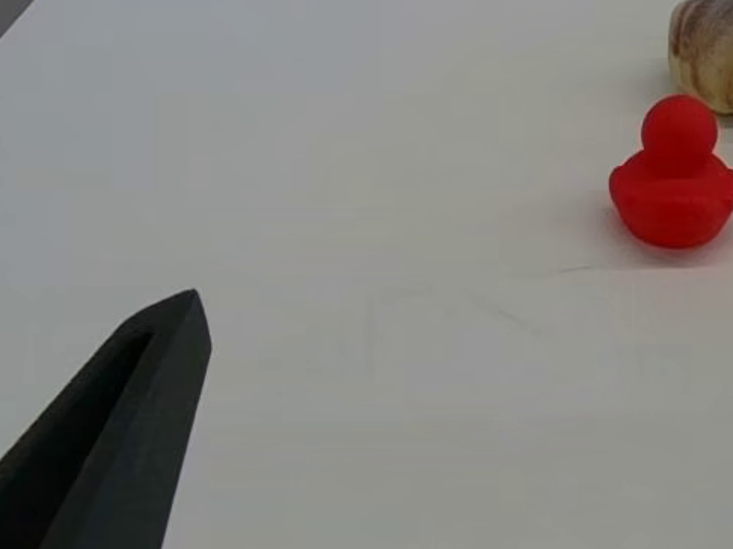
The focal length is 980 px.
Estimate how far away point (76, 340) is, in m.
0.31
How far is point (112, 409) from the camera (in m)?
0.10
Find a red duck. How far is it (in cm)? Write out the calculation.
Pixel: (676, 186)
Edge pixels: (644, 240), (715, 119)
Span in pixels = sqrt((715 - 644)^2 + (240 - 119)^2) = 140 px
True span: about 4.8 cm
Depth = focal length * true span / span in pixels = 980 * 4.8 / 140 = 33.6 cm
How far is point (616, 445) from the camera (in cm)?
26.8
